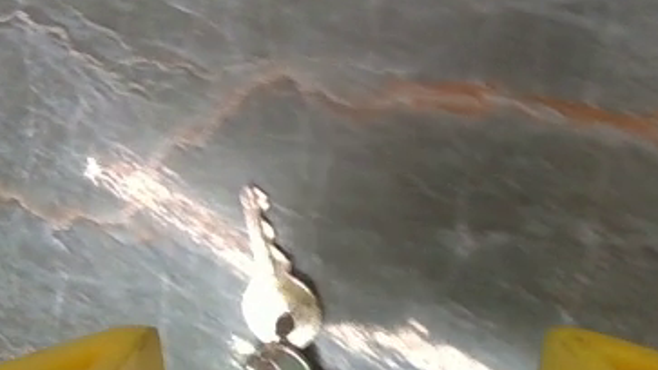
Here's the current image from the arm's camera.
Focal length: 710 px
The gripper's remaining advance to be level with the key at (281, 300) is 34 mm.
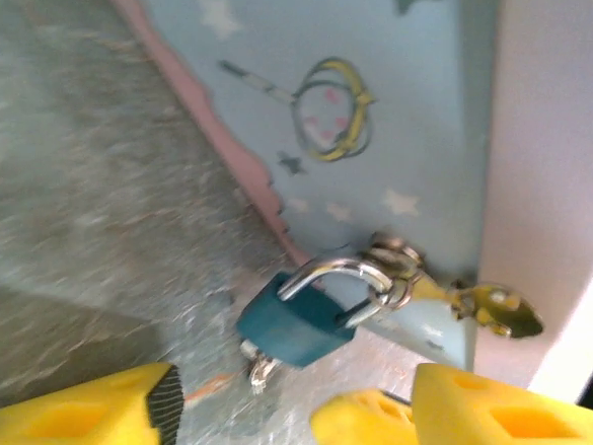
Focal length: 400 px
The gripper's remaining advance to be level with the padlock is 10 mm.
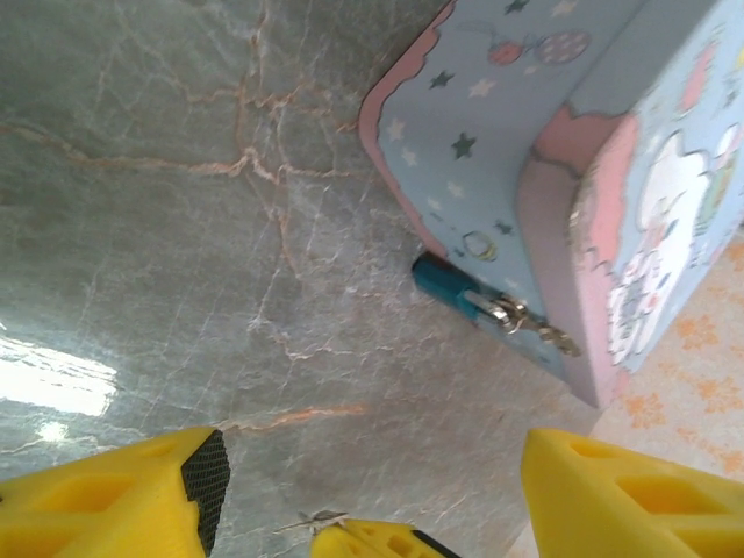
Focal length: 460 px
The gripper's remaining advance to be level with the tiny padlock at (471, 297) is 86 mm.
